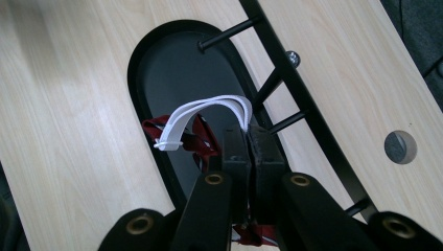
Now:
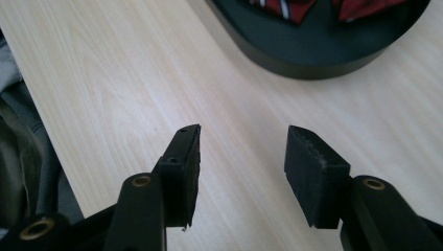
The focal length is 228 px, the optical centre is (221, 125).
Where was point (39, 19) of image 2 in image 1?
[29, 136]
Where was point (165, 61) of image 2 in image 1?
[126, 196]
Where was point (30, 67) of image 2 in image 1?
[17, 176]
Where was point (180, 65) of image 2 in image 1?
[136, 202]
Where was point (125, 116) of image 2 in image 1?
[91, 231]
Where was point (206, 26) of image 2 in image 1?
[158, 178]
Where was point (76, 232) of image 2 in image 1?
on the gripper
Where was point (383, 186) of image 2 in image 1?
on the gripper
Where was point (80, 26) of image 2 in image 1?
[64, 152]
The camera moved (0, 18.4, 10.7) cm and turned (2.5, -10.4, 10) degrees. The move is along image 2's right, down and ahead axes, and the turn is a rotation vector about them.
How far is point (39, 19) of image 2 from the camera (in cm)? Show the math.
Match in image 1: (29, 136)
Lens distortion: small
With the camera's turn undone = (29, 136) rotated by (-2.5, 10.4, -10) degrees = (95, 170)
Shift in y = 170 - 19 = 151 px
Pixels from centre = 170 - 125 = 45 px
Depth = (focal length * move down - pixels from centre * move ahead) / shift = (228 * 18.4 - 45 * 10.7) / 151 = (4195.2 - 481.5) / 151 = 3713.7 / 151 = 24.6 cm
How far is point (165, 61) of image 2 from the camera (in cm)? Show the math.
Match in image 1: (126, 196)
Lens distortion: small
With the camera's turn undone = (126, 196) rotated by (-2.5, 10.4, -10) degrees = (184, 215)
Shift in y = 215 - 61 = 154 px
Pixels from centre = 215 - 125 = 90 px
Depth = (focal length * move down - pixels from centre * move ahead) / shift = (228 * 18.4 - 90 * 10.7) / 154 = (4195.2 - 963) / 154 = 3232.2 / 154 = 21.0 cm
